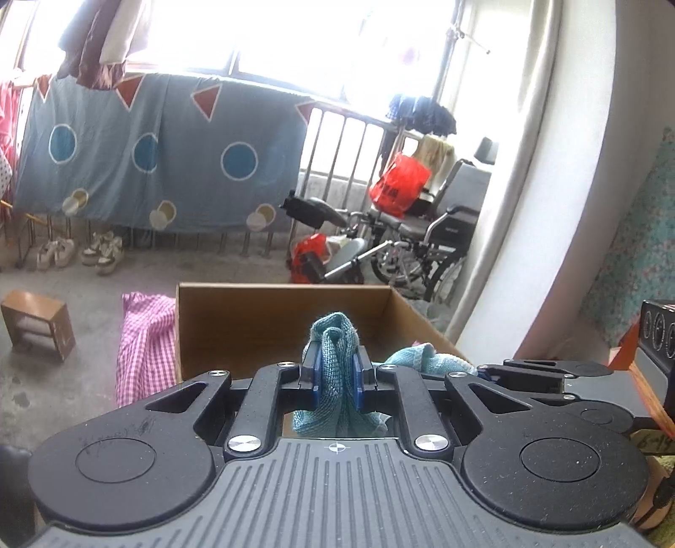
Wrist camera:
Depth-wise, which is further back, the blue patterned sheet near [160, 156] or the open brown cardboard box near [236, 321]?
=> The blue patterned sheet
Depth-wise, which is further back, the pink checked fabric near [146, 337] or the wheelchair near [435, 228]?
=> The wheelchair
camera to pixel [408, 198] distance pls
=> 153.9 centimeters
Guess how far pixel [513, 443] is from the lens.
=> 5.7 centimeters
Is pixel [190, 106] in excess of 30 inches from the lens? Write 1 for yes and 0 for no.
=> 1
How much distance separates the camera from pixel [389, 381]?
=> 10.1 centimeters
